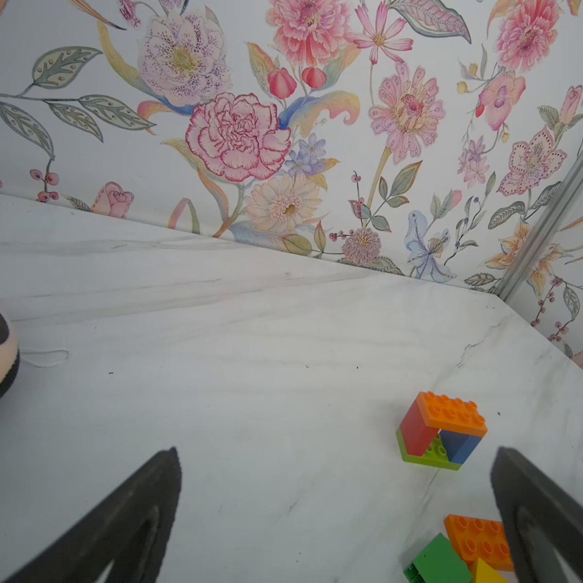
Prompt: Should a rope on the green brick @ x=434, y=458 be pulled leftwards to centre it in the frame?
Response: yes

Prompt: Nudging the orange brick @ x=447, y=414 sideways with fingers on its left side in the camera's view: toward the gripper or away from the gripper?
Response: away from the gripper

Prompt: If a grasp were aimed at the exact centre of this view, on which side of the orange brick @ x=447, y=414 would the gripper close, right or left?
Response: left

